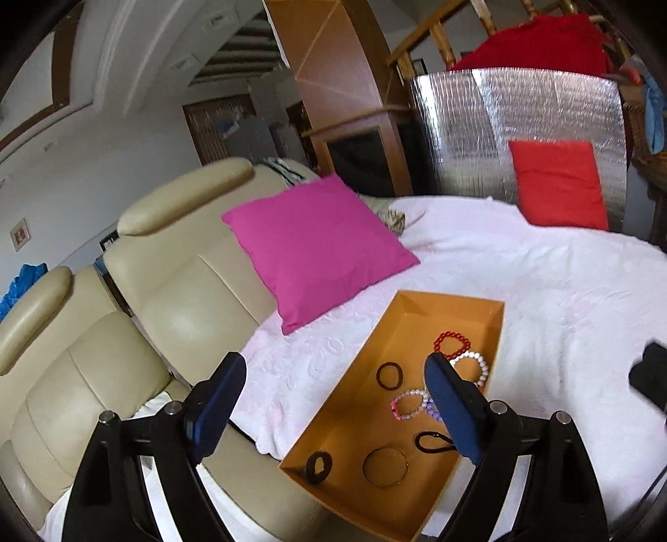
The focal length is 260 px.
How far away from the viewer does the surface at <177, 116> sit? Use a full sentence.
The distance from the camera to the surface at <177, 116> is 3.038 meters.
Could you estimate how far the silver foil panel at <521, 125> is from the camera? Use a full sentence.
The z-distance from the camera to the silver foil panel at <521, 125> is 0.679 meters.
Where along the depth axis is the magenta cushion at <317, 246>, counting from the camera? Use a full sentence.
The magenta cushion at <317, 246> is at a depth of 0.599 meters.
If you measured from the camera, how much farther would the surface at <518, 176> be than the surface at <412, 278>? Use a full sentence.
The camera's distance to the surface at <518, 176> is greater than its distance to the surface at <412, 278> by 0.139 meters.
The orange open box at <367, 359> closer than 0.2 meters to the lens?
no
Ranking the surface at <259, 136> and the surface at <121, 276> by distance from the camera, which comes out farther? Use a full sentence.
Of the surface at <259, 136> and the surface at <121, 276>, the one with the larger depth is the surface at <259, 136>.
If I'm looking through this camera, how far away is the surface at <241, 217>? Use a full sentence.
The camera sees the surface at <241, 217> at a depth of 0.628 meters.
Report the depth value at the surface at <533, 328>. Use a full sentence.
The distance between the lens and the surface at <533, 328> is 0.351 meters.
